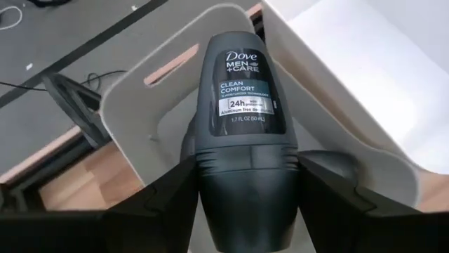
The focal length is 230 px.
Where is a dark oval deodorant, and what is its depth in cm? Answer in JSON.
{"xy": [245, 140], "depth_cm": 8.8}
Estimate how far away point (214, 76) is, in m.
0.102
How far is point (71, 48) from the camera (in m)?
1.289
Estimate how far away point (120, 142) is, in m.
0.162
